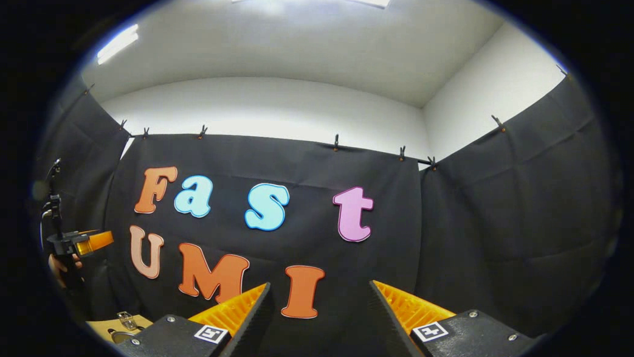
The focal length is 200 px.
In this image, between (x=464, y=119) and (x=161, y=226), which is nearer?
(x=161, y=226)

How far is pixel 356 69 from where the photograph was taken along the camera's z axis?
167.9 centimetres

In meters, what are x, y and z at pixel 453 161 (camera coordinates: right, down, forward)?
(0.620, -0.107, 0.718)

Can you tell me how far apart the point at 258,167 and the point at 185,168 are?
39.6 cm

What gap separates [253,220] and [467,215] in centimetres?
86.3

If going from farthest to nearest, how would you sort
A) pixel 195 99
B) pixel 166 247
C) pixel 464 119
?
pixel 195 99, pixel 464 119, pixel 166 247

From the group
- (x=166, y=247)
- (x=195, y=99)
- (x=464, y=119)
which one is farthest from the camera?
(x=195, y=99)

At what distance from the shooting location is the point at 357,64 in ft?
5.294

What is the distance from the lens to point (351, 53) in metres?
1.474

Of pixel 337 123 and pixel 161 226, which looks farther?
pixel 337 123

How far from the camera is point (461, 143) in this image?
3.946 feet

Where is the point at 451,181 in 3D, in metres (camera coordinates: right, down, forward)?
(0.602, -0.002, 0.712)

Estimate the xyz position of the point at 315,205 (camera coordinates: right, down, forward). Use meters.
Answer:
(-0.007, 0.122, 0.769)

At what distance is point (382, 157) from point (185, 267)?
3.544 feet

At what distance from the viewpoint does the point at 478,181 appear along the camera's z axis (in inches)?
21.58

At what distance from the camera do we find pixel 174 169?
799 mm

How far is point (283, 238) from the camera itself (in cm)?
69.7

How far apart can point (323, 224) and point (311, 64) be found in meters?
1.846

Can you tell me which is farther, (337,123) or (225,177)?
(337,123)

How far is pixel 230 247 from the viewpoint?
0.659 m

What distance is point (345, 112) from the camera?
1808 mm

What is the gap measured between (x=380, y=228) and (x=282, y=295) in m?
0.499

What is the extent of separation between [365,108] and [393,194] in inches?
54.61
